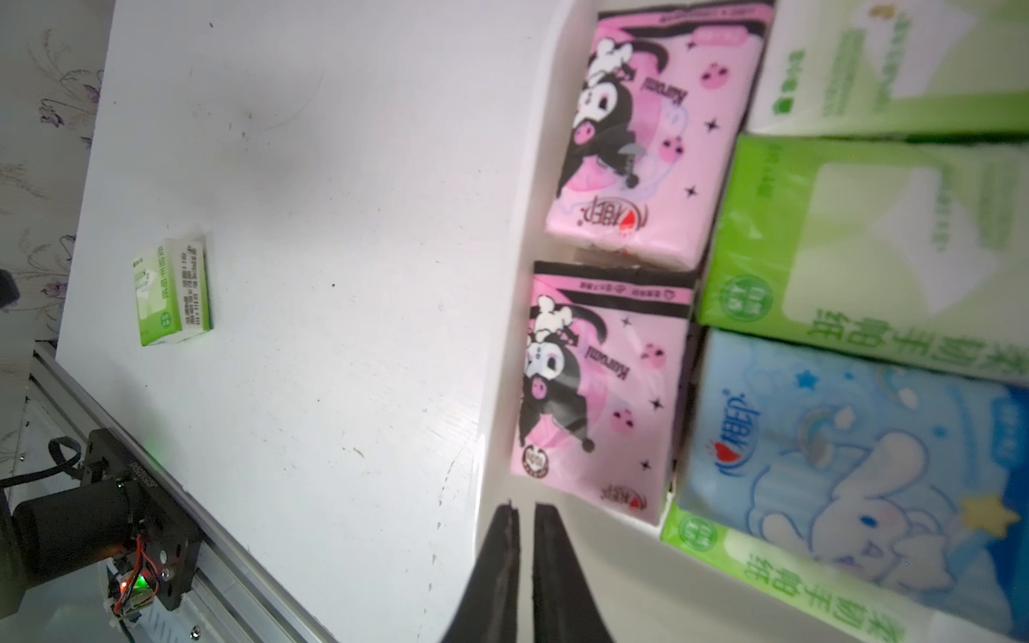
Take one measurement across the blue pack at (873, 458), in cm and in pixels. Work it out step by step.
Actual span: about 5.0 cm
Edges: (852, 573), (891, 365)
Span in pixels = sqrt((891 - 852)^2 + (573 - 365)^2) = 212 px
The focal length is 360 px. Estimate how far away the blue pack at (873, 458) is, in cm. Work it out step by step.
Distance from the camera = focal length * actual span / span in pixels = 360 * 5.0 / 212 = 8.5 cm
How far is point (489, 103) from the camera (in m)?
0.201
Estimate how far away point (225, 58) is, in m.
0.301
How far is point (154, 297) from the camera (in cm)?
28.6
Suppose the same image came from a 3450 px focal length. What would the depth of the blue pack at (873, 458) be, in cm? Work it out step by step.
Distance from the camera = focal length * actual span / span in pixels = 3450 * 5.0 / 212 = 81.4 cm
